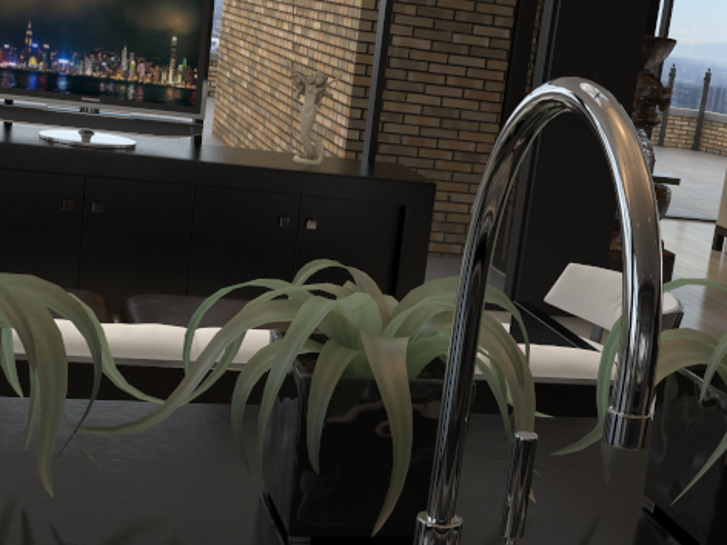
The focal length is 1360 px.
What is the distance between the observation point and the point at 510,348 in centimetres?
110

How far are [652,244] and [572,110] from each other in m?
0.12

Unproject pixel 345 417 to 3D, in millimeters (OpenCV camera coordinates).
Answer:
(-14, 119, 1110)

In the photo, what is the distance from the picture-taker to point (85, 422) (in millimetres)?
1376

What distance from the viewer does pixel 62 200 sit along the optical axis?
5882mm

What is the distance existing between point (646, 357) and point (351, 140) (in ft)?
20.5

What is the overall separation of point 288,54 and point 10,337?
5550mm

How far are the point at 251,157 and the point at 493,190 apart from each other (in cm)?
542

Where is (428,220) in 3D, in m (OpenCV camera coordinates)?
(0.30, -0.23, 6.19)

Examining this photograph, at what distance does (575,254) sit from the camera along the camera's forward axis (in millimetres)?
7150

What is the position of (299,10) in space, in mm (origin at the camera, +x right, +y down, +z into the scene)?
(-299, -1250, 6643)

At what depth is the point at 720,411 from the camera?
118 centimetres

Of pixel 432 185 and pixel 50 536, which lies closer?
pixel 50 536

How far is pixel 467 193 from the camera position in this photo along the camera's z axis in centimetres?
704

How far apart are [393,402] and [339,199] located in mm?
5035

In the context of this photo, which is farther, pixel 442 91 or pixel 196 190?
pixel 442 91

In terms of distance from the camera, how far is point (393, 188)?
6116mm

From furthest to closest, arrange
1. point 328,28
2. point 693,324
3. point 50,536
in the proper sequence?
1. point 693,324
2. point 328,28
3. point 50,536

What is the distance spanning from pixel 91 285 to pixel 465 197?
205cm

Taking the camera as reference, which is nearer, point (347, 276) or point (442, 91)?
point (347, 276)

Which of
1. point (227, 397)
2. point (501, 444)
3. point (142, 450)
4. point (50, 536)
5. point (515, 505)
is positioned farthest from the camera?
point (227, 397)

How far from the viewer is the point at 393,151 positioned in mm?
6902

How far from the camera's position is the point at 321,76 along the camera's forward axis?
6206 mm
